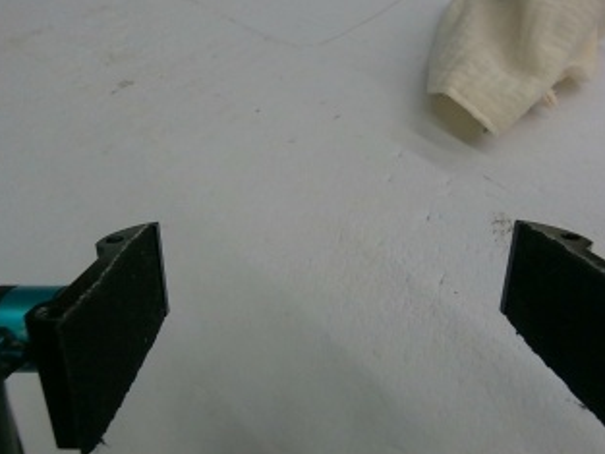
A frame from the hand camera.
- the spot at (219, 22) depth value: 0.298 metres
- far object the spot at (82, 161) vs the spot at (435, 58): the spot at (435, 58)
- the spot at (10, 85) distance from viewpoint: 0.240 metres
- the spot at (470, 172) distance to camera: 0.210 metres
